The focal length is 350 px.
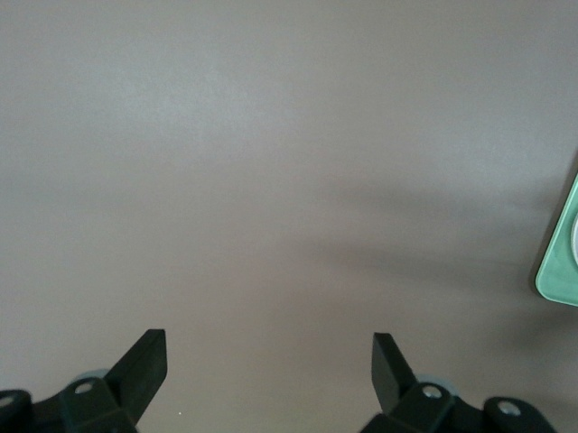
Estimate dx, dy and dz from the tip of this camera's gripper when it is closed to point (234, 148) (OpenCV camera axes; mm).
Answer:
(-77, -172, 370)

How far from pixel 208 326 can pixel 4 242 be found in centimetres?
36.4

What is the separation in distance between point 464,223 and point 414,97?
0.208 meters

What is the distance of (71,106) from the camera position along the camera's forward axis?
52.7cm

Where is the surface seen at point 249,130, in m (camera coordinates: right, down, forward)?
(-0.063, -0.136, 0.528)

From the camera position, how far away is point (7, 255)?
1.898 ft

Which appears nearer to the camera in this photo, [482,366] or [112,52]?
[112,52]

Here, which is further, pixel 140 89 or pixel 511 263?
pixel 511 263

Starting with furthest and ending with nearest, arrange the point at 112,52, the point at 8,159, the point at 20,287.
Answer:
the point at 20,287 → the point at 8,159 → the point at 112,52

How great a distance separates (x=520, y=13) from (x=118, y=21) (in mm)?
570

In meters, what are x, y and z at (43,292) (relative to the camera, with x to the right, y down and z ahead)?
(-0.422, 0.123, 0.590)

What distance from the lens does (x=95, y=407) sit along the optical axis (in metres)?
0.095

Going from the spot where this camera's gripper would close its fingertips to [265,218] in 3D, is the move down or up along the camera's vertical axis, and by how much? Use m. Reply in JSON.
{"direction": "up", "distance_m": 0.065}

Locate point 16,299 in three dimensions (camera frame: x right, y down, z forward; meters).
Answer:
(-0.471, 0.136, 0.594)

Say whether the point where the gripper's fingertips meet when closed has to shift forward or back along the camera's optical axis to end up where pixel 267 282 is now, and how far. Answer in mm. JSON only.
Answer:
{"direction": "forward", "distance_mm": 411}

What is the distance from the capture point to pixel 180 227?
1.840ft

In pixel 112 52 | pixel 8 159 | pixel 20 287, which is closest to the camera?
pixel 112 52

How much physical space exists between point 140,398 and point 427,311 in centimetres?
53.8

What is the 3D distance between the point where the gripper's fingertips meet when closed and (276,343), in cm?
45.7

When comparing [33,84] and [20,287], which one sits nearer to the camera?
[33,84]

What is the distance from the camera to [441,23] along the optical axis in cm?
49.1

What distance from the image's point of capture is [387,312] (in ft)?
1.901

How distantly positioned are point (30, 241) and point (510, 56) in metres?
0.796

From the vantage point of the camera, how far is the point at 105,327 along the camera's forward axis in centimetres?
60.0

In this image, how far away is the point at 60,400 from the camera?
9.9 cm

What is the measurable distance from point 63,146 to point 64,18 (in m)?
0.183

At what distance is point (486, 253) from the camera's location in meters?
0.555
